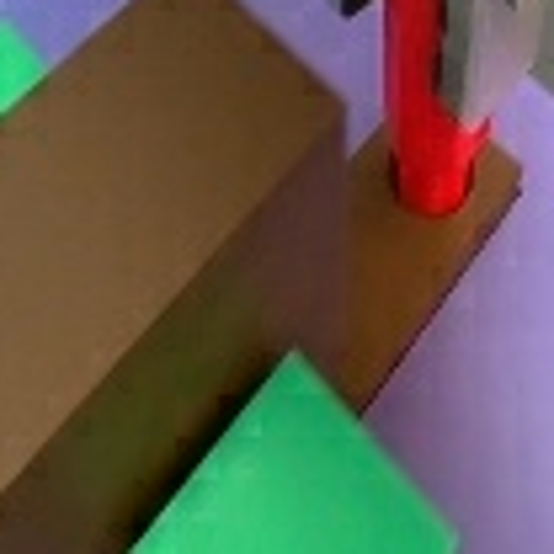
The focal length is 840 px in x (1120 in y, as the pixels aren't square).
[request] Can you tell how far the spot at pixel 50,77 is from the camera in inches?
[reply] 4.2 inches or so.
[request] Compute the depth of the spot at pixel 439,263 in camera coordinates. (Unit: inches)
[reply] Roughly 6.8 inches from the viewpoint.
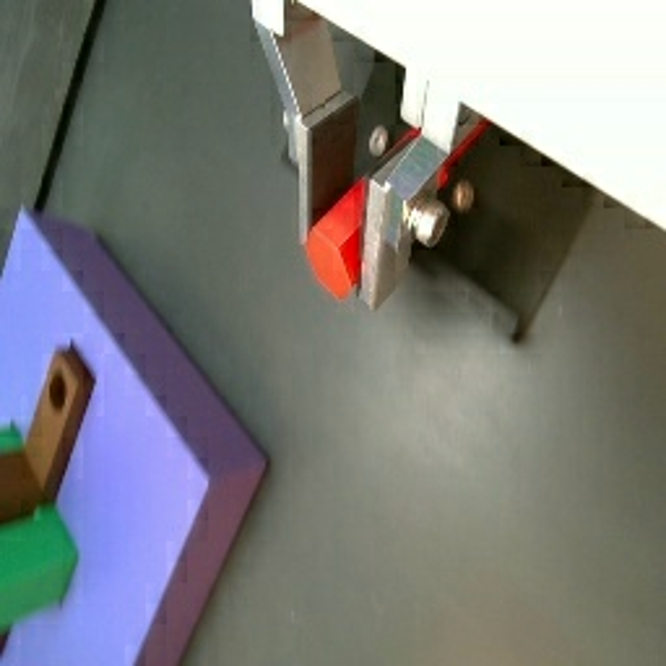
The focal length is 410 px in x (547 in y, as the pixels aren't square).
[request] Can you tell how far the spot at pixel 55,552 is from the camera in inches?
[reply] 9.6 inches or so.
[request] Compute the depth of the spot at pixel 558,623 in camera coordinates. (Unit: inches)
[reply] Roughly 7.0 inches from the viewpoint.
